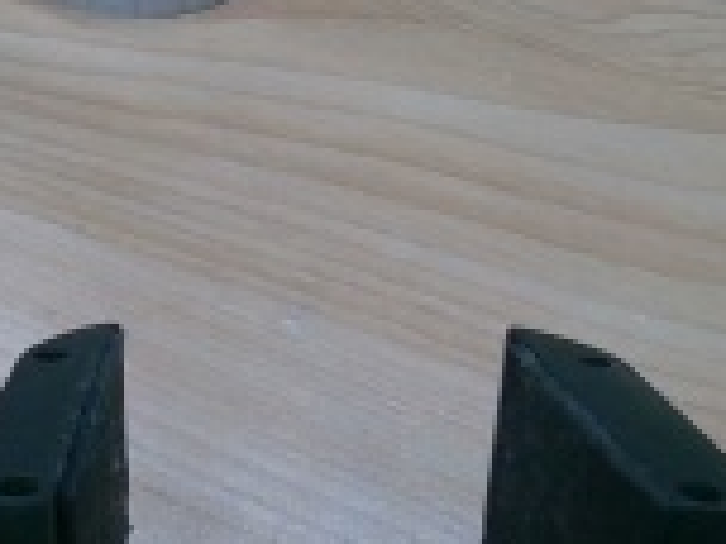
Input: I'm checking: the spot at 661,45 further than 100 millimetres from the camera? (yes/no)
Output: Yes.
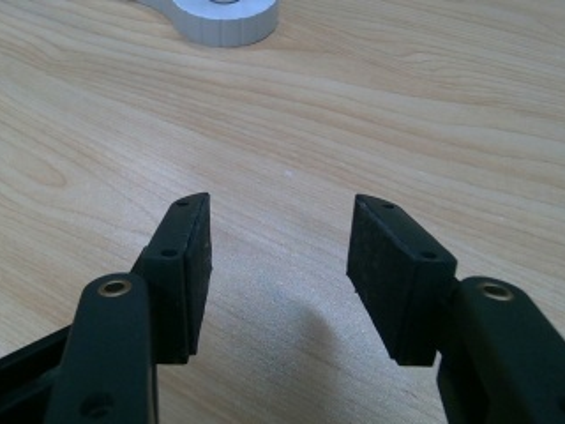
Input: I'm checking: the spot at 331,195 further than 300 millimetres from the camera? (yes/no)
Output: No.
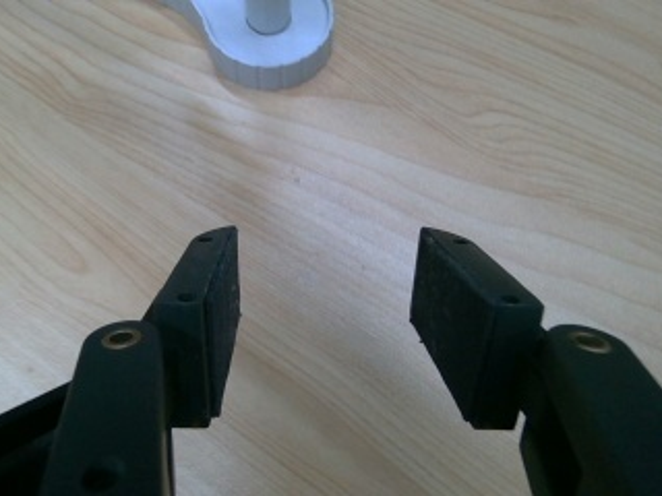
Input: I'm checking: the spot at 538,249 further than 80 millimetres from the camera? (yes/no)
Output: Yes.
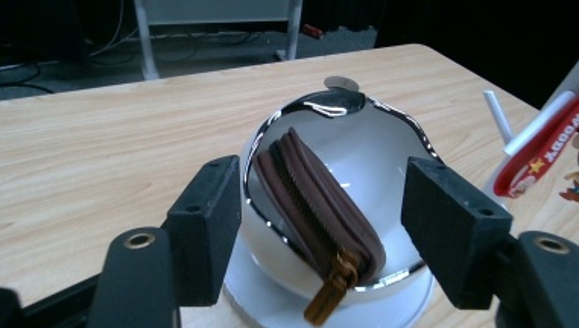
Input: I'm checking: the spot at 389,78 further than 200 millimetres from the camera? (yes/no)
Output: Yes.
